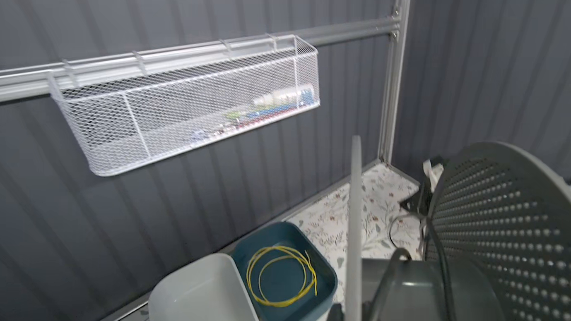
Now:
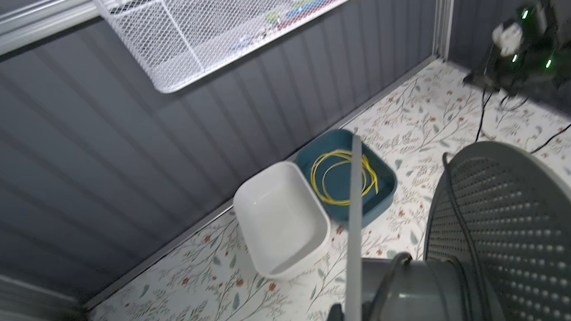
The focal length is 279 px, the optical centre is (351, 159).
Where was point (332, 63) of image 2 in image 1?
[285, 157]
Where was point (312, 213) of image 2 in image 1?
[241, 315]
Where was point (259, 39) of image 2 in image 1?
[215, 134]
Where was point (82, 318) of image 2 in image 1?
out of view
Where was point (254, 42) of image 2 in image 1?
[210, 136]
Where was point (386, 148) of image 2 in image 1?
[330, 244]
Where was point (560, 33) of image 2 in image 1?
hidden
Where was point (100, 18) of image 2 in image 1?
[48, 95]
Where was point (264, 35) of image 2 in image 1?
[221, 131]
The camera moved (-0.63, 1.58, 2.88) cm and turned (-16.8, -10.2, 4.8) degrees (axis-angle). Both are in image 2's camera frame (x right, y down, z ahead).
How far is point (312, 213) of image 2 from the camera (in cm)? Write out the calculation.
In image 1: (241, 315)
Lens distortion: small, but non-square pixels can throw off triangulation
Depth ≈ 63.8 cm
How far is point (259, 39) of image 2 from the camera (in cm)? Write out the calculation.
In image 1: (215, 134)
Lens distortion: small, but non-square pixels can throw off triangulation
Depth ≈ 45.0 cm
